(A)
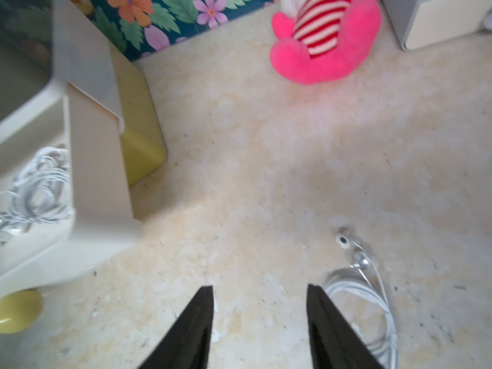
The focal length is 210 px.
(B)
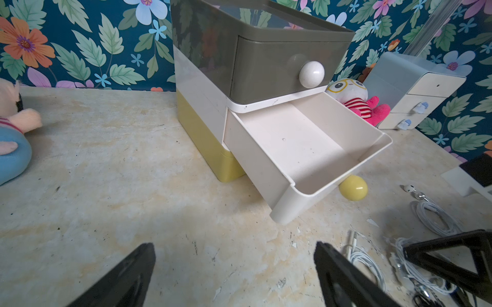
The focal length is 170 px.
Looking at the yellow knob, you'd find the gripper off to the left in this shot.
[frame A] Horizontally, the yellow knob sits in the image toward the left.
